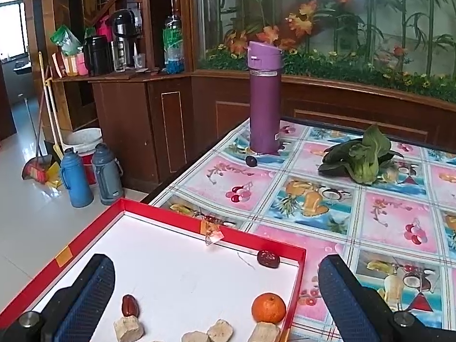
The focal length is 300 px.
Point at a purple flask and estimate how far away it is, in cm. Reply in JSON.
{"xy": [265, 98], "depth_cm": 54.9}
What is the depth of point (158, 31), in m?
1.469
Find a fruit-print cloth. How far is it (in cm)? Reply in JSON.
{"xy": [438, 236], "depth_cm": 34.7}
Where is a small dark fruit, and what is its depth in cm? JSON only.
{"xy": [251, 161], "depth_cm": 55.1}
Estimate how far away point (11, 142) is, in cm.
280.1
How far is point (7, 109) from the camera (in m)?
2.906
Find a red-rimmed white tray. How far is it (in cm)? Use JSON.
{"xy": [172, 217], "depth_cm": 38.2}
